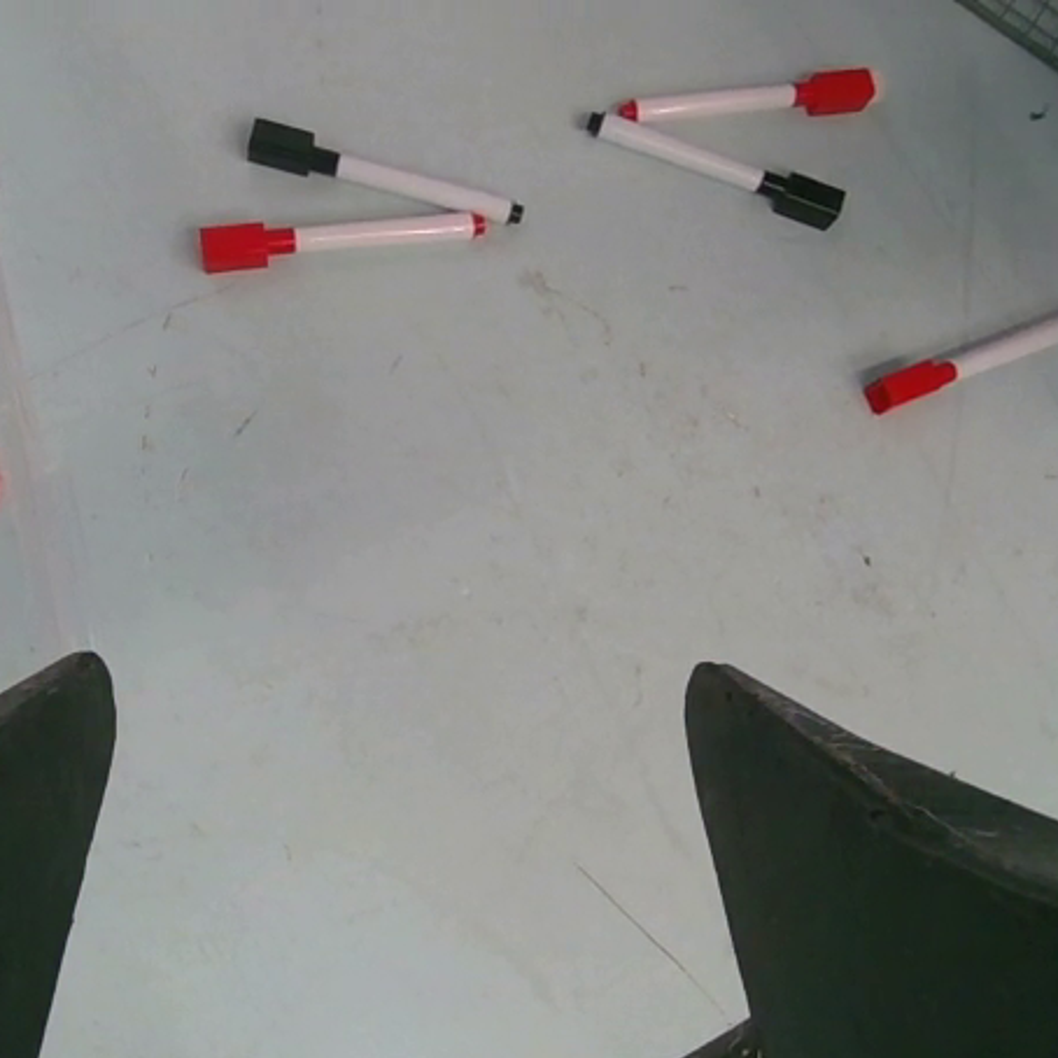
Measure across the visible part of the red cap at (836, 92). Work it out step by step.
True size ≈ 3.3 cm
Edge pixels: (797, 96), (878, 88)
Apparent size = √((878 - 797)² + (96 - 88)²) = 81 px
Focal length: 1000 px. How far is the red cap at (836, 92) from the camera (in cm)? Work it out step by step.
Distance = focal length · true size / apparent size = 1000 · 3.3 / 81 = 40.7 cm
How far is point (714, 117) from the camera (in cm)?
40.1
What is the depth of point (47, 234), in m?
0.361
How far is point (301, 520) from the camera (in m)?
0.352
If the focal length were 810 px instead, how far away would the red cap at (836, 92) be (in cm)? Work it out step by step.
Distance = focal length · true size / apparent size = 810 · 3.3 / 81 = 33.0 cm
